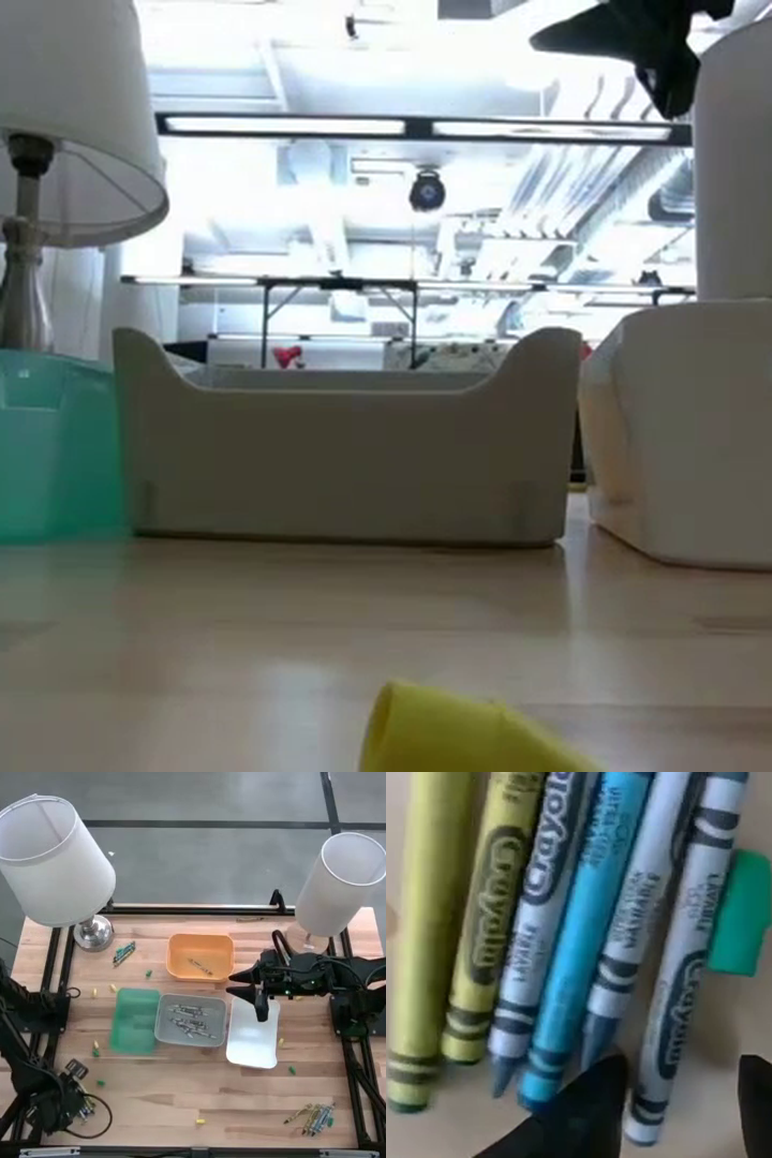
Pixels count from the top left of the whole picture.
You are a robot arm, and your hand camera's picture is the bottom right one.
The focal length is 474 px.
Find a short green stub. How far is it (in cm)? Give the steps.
Location: (742, 910)
Edges: (732, 974), (758, 854)
Span in the image = sqrt((758 - 732)^2 + (974 - 854)^2) = 123 px
True span ≈ 2.5 cm
Distance from the camera = focal length * true span / span in the image = 474 * 2.5 / 123 = 9.6 cm
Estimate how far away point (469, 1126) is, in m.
0.11
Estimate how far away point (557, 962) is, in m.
0.09
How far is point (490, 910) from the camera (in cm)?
8.9
